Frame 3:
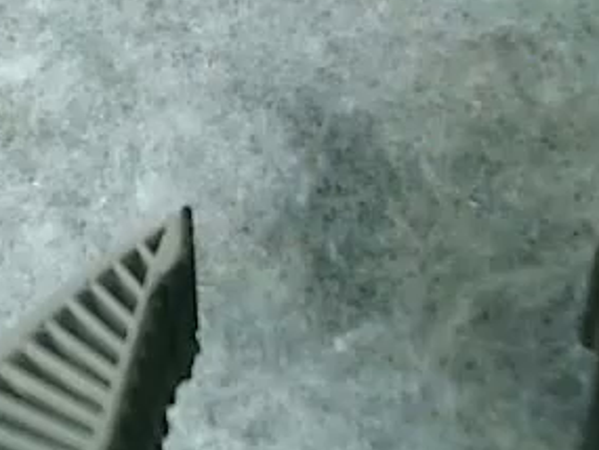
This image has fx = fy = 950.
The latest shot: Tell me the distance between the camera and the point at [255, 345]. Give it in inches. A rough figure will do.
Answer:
6
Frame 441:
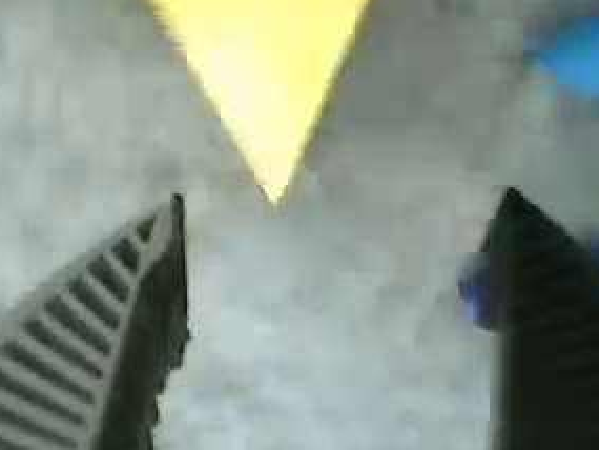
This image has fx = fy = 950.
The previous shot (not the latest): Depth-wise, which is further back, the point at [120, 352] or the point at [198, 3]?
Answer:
point at [198, 3]
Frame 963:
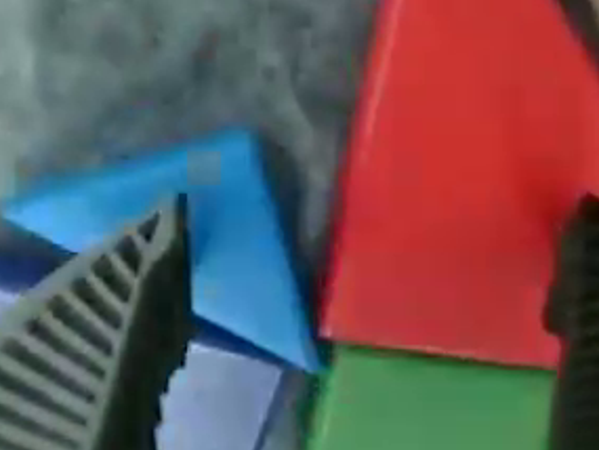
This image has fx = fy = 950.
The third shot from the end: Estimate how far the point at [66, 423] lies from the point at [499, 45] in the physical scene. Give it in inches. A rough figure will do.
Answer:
3
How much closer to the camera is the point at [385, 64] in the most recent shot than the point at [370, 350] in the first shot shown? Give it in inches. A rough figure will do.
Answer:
1
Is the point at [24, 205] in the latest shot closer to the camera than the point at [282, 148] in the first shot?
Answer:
yes
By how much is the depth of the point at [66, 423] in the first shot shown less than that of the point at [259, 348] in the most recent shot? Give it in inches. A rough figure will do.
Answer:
2
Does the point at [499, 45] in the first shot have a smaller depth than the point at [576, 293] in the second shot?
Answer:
no
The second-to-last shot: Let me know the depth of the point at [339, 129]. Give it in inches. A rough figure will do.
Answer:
6
